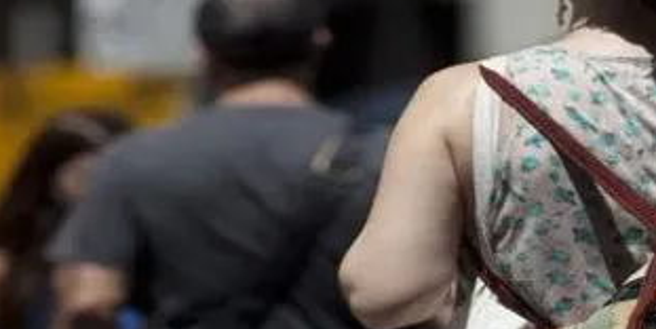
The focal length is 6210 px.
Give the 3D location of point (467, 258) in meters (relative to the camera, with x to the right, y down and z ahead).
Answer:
(0.18, 0.12, 7.89)

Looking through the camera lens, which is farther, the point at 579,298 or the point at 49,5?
the point at 49,5

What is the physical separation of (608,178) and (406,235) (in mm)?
283

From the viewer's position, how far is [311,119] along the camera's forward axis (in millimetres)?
11876

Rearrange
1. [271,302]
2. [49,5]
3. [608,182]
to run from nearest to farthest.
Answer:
1. [608,182]
2. [271,302]
3. [49,5]

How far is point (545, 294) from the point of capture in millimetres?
7658

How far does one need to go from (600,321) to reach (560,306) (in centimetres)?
33

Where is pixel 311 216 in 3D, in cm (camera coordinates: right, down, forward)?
(-3, 10, 1156)

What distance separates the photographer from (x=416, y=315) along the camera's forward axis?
7.73 metres

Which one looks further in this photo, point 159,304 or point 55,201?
point 55,201

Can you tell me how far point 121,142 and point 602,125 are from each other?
4573 mm

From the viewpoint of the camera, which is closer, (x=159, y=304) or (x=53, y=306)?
(x=159, y=304)

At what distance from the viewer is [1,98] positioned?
34.0 m

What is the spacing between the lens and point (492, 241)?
7.70m

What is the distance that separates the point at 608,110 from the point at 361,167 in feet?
12.9

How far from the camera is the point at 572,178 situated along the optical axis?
25.0 feet

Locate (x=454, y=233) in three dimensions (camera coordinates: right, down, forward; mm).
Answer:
(157, 85, 7722)

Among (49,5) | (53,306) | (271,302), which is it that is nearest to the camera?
(271,302)

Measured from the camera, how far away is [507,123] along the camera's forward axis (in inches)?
300

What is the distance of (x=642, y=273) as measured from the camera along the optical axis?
24.5 feet

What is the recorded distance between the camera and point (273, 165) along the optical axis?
11659 mm

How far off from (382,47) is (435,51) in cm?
184

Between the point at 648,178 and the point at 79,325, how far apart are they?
4550 millimetres
